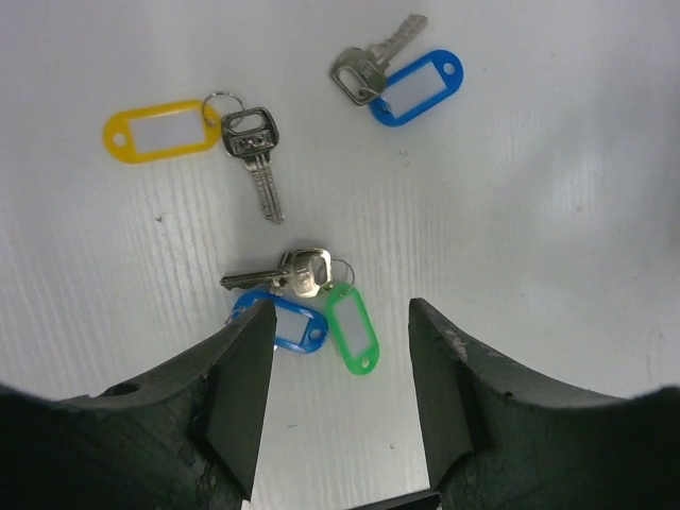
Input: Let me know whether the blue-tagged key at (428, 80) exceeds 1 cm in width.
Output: yes
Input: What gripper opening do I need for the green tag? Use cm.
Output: 2.0 cm
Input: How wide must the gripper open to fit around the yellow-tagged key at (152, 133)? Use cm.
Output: 2.2 cm
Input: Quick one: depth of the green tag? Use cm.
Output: 20.4 cm
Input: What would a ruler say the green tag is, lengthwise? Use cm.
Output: 4.9 cm
